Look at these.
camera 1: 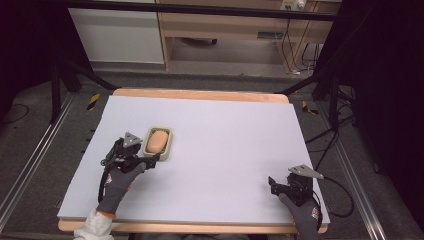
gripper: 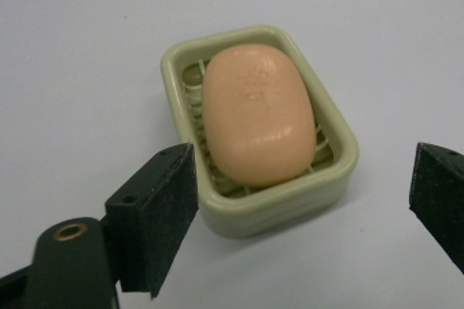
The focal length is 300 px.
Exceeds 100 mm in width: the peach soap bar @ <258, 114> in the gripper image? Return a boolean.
false
